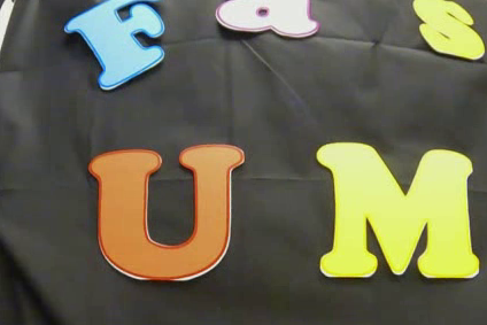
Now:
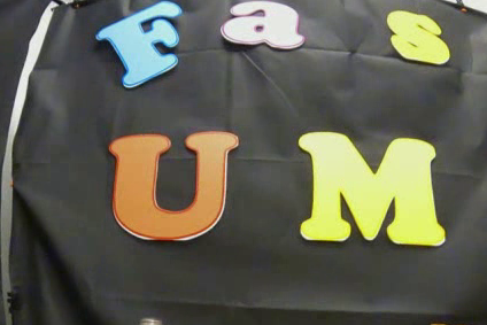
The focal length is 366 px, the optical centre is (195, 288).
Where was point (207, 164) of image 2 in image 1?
[207, 186]
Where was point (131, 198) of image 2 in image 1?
[120, 229]
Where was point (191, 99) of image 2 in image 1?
[183, 104]
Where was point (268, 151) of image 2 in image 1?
[279, 167]
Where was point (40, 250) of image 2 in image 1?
[23, 293]
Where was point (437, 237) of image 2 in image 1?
[470, 268]
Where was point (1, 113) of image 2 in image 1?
out of view
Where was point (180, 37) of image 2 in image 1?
[166, 25]
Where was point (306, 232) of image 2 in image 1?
[326, 267]
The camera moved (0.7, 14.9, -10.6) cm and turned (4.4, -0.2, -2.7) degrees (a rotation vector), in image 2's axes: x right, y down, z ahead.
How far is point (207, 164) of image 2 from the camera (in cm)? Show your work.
Match in image 1: (207, 186)
Lens distortion: too large to triangulate
Depth ≈ 76.3 cm
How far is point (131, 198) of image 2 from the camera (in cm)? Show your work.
Match in image 1: (120, 229)
Lens distortion: too large to triangulate
Depth ≈ 79.7 cm
